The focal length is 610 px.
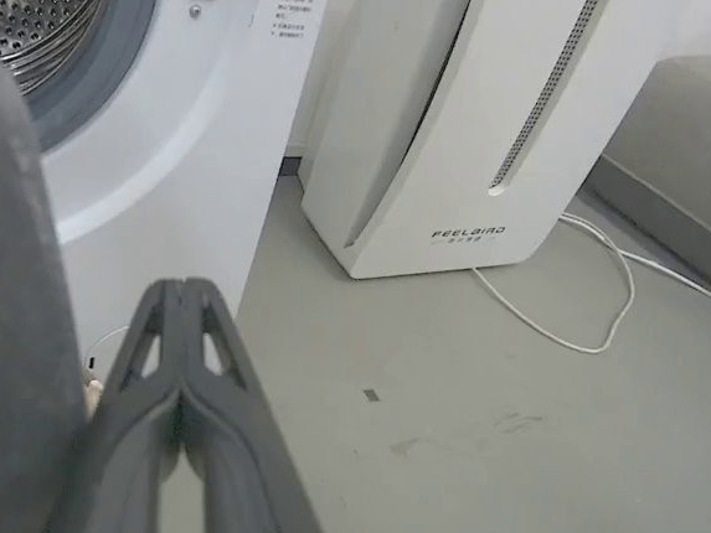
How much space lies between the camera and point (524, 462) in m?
0.845

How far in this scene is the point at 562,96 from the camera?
0.924 meters

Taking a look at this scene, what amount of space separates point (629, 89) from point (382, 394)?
56.5 cm

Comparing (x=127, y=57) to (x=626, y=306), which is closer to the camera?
(x=127, y=57)

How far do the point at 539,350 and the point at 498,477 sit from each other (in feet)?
0.933

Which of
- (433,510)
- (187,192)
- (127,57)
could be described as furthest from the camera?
(433,510)

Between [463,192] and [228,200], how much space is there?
50.1 centimetres

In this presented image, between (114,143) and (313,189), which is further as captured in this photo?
(313,189)

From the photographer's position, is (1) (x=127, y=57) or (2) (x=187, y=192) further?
(2) (x=187, y=192)

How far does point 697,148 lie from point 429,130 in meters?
0.728

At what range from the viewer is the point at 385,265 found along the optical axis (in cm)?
103.7

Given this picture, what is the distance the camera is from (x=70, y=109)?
44.4 cm

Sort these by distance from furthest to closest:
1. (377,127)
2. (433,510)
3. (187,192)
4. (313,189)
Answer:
(313,189)
(377,127)
(433,510)
(187,192)

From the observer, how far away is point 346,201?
100.7cm

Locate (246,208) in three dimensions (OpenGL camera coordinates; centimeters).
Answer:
(-10.4, 5.5, -57.8)

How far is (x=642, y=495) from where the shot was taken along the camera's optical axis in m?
0.870

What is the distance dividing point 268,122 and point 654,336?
34.68 inches

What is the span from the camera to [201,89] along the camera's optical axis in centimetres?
49.0

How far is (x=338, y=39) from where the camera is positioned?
107.9cm

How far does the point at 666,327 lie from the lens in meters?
1.198

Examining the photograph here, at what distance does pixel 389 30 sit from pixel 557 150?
0.320m

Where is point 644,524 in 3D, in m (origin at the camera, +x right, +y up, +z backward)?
(0.339, -0.312, -0.832)

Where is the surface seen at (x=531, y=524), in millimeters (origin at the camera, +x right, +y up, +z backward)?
(196, -298, -769)
